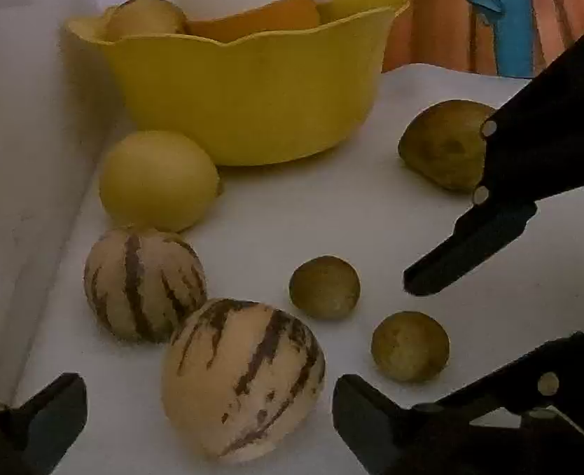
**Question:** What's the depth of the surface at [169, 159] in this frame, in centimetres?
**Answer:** Around 24.9 centimetres.

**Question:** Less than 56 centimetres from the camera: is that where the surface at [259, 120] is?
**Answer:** Yes.

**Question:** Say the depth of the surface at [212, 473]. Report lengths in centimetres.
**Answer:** 16.0 centimetres or so.

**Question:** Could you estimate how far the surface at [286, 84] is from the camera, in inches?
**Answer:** The depth is 10.2 inches.

